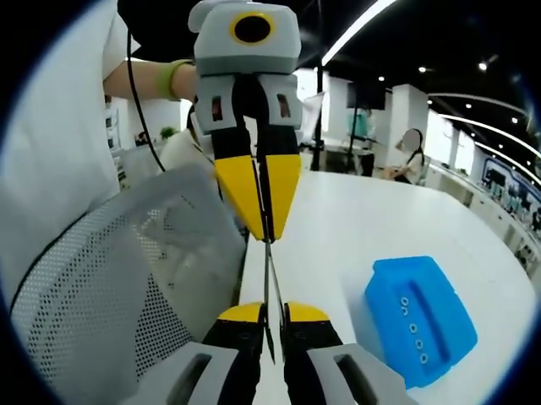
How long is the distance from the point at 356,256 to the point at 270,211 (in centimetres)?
24.7

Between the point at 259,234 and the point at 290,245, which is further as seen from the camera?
the point at 290,245

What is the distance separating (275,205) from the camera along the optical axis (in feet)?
0.296

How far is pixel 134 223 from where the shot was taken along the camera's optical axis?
0.143 meters

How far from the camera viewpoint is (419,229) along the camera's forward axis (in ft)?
1.161

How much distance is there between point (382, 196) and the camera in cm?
53.5

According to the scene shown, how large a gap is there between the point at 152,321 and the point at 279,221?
5.84 inches

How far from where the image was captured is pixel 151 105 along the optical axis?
2674 mm

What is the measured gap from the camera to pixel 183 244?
0.631 feet

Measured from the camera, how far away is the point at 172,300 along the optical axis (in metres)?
0.145

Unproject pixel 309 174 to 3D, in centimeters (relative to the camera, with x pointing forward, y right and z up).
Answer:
(68.0, 14.7, 16.7)

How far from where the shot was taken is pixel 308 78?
3219mm

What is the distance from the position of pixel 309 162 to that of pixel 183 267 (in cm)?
57.7

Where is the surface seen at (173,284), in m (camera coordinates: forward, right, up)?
(0.157, -0.104, -0.072)

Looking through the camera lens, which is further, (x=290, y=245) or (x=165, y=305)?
(x=290, y=245)

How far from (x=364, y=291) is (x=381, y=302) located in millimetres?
49

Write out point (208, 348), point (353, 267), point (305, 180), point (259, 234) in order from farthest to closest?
1. point (305, 180)
2. point (353, 267)
3. point (259, 234)
4. point (208, 348)
